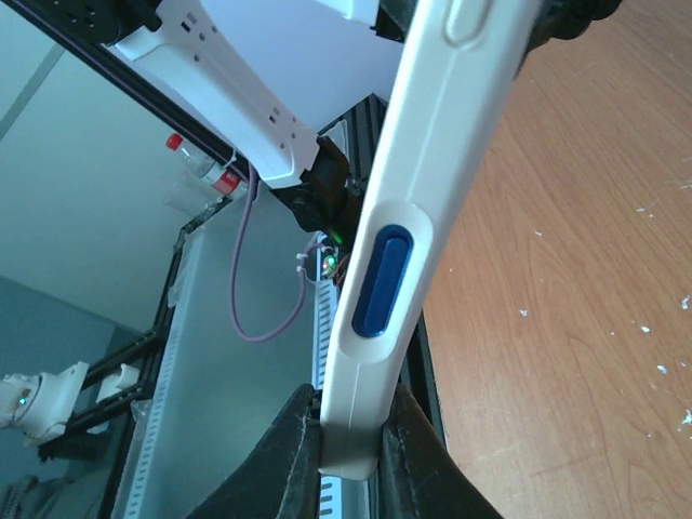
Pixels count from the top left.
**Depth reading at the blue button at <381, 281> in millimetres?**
62

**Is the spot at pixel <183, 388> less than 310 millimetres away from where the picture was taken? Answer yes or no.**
no

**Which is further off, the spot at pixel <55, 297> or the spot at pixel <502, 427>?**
spot at pixel <55, 297>

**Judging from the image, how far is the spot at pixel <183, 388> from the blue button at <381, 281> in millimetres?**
708

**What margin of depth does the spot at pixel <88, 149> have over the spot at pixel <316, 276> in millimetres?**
354

